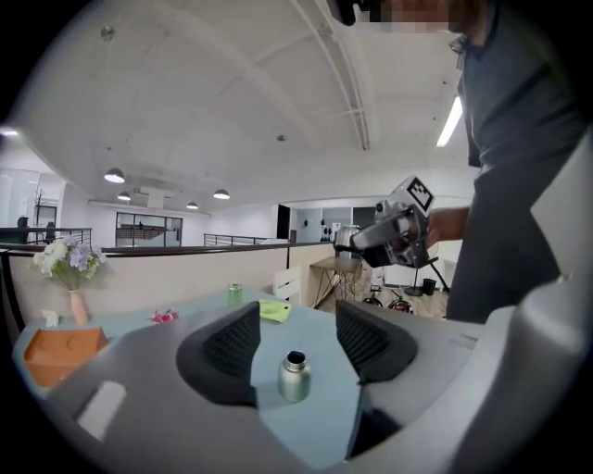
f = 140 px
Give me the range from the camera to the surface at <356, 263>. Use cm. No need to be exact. Roughly 213cm.
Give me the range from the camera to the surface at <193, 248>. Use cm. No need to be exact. Roughly 66cm.
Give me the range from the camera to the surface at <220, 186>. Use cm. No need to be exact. Roughly 510cm.
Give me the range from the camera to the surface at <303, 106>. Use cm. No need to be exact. Roughly 217cm.
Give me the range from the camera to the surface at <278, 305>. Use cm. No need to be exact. Roughly 58cm.
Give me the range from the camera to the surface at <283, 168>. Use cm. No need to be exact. Roughly 418cm.
